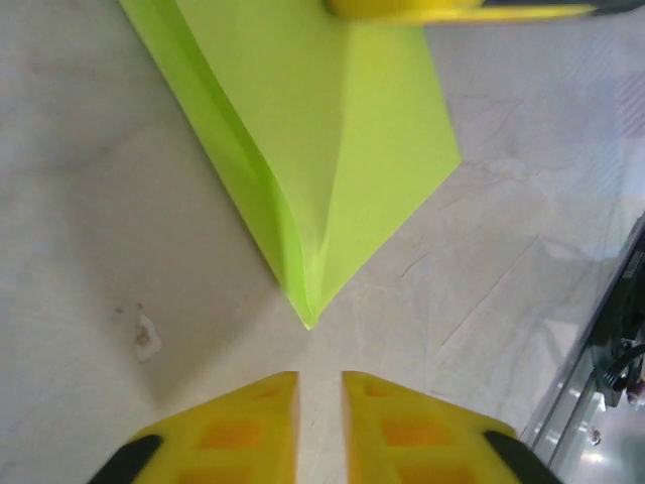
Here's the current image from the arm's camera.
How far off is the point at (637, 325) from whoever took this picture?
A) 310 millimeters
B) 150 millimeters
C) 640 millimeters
A)

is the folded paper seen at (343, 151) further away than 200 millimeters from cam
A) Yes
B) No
B)

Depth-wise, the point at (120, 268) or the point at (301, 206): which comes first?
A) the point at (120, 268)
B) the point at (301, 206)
A)

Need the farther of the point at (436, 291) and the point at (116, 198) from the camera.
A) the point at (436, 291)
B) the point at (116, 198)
A)

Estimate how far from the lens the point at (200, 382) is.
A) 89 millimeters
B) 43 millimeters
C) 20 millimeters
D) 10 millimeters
A)

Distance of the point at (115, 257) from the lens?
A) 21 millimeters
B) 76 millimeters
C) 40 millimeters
B)

